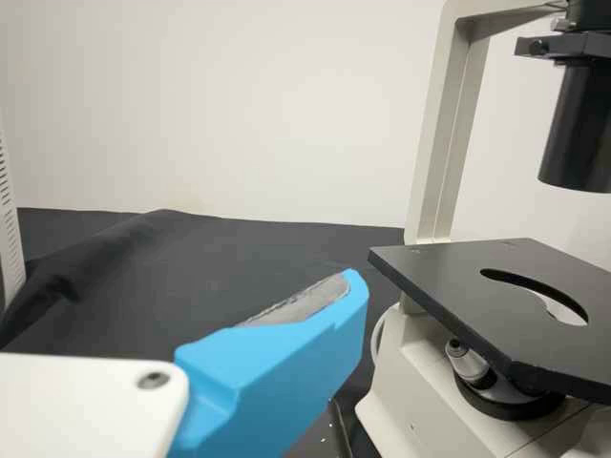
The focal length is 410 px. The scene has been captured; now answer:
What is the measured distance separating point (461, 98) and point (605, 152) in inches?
5.64

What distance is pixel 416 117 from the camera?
838 mm

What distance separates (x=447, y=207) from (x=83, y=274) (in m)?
0.56

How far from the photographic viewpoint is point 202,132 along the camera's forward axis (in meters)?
0.89

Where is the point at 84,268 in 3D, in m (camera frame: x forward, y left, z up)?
(0.665, 0.344, -0.062)

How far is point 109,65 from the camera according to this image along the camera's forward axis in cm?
85.7

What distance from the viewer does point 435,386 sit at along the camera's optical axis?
320 millimetres

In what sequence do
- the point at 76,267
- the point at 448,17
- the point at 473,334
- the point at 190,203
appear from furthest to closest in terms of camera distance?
1. the point at 190,203
2. the point at 76,267
3. the point at 448,17
4. the point at 473,334

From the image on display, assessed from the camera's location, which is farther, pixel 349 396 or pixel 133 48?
pixel 133 48

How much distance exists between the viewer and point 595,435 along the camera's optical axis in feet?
0.74

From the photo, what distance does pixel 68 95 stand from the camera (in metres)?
0.89

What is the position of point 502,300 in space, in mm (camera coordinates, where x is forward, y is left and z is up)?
(280, -134, -47)

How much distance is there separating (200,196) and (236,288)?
1.168 feet

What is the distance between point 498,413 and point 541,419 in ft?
0.09

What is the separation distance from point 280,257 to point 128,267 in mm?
260

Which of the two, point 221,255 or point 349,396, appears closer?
point 349,396

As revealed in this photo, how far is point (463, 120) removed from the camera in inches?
14.34

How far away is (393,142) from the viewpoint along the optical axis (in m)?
0.86

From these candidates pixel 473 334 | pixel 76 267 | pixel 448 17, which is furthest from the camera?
pixel 76 267

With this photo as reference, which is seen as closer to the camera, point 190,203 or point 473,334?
point 473,334

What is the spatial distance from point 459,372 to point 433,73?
239 millimetres

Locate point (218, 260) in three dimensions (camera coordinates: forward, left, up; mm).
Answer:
(741, 149, -56)

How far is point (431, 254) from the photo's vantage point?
355 millimetres
